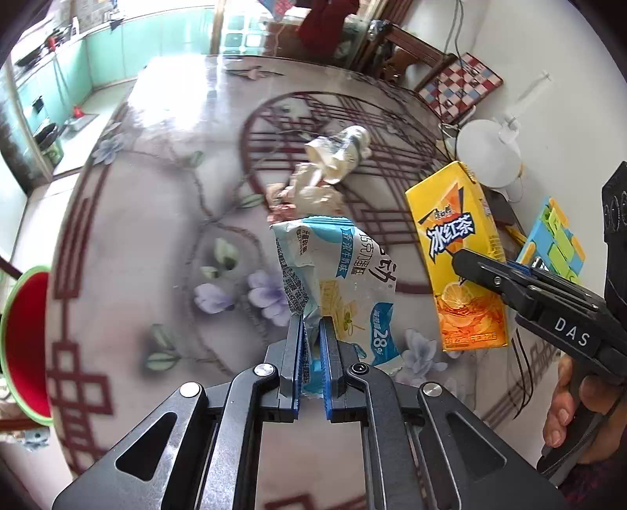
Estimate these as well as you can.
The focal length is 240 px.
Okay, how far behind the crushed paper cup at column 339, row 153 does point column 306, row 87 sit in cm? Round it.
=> approximately 16 cm
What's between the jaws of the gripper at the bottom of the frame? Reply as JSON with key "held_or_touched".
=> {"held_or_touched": "blue-and-white snack wrapper"}
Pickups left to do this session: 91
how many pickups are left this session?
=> There are 91 pickups left.
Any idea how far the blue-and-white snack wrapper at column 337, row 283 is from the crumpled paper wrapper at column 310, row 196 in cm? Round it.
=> approximately 10 cm
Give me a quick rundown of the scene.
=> A gripper reaches over a glossy table decorated with flowers and dark red lattice patterns, with crumpled packaging and a yellow drink carton on it. A second black gripper device marked DAS, with a hand on its handle, comes in from the right. A wooden chair and a red-and-white checked item are at the far side, and a room with pale green cabinets or tiles is at the upper left.
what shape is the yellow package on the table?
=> It's a rectangular box.
